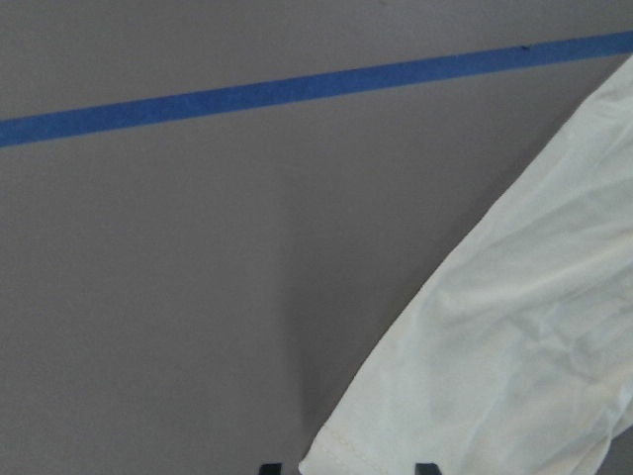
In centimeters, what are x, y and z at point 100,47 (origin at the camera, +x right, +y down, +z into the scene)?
(-8.3, -7.4, 17.6)

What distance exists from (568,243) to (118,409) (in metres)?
0.19

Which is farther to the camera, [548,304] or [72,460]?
[548,304]

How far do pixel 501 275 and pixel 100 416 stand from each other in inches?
6.48

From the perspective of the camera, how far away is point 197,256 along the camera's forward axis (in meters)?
0.18

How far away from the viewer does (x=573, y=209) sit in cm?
19.7

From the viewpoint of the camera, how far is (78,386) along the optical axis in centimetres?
16.7

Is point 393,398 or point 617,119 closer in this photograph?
point 393,398

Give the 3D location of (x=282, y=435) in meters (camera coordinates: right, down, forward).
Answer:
(-0.013, 0.075, 0.177)

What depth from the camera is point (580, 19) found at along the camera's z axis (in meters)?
0.21

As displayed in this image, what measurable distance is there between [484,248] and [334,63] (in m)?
0.10

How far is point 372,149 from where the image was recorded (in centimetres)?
18.9

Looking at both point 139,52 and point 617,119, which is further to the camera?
point 617,119

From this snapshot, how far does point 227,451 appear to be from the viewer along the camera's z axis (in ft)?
0.57

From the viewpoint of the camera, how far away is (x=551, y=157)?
0.640ft

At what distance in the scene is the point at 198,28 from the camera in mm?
182

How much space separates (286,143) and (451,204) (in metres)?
0.07

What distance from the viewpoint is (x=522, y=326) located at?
19.0 centimetres

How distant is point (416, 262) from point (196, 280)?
0.09 m

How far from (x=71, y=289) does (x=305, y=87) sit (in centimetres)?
11.8

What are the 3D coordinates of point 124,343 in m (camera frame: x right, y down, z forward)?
(-0.071, 0.038, 0.170)
